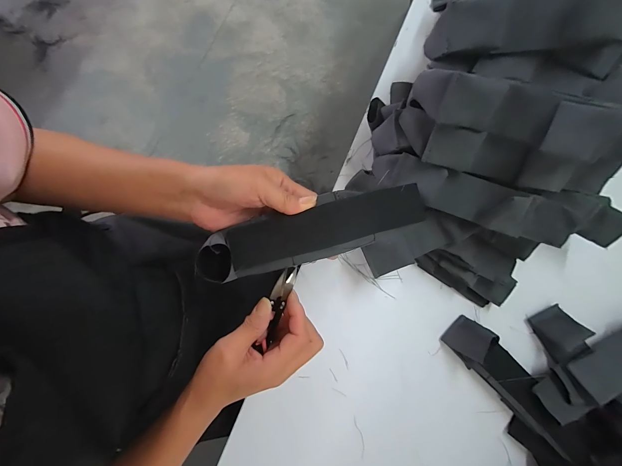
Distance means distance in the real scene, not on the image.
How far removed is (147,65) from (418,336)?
1698 millimetres

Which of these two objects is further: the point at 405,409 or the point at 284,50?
the point at 284,50

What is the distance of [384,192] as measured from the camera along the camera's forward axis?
25.6cm

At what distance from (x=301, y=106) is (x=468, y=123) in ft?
3.861

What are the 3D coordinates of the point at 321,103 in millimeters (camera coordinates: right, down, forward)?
(49, -600, 1320)

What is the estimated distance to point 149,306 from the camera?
324mm

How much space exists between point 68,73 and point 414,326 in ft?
6.777

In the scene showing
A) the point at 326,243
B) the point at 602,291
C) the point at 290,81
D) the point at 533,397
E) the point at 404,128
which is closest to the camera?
the point at 326,243

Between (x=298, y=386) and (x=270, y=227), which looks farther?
(x=298, y=386)

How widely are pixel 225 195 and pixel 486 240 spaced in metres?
0.310

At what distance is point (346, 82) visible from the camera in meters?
1.308

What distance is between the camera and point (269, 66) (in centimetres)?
137.9

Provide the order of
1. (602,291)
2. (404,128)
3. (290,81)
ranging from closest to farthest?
(404,128)
(602,291)
(290,81)

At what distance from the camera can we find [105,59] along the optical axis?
1.500m

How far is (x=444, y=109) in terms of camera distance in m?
0.274

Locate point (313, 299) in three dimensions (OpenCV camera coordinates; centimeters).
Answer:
(0.4, 9.2, 39.9)

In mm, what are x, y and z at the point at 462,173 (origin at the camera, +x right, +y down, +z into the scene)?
(160, -63, 303)

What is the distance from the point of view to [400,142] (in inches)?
12.50

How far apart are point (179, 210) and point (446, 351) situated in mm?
364

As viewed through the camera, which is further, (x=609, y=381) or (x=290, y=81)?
(x=290, y=81)

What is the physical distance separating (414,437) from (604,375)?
238mm

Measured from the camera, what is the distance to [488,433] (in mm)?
359

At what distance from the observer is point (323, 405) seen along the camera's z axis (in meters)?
0.363
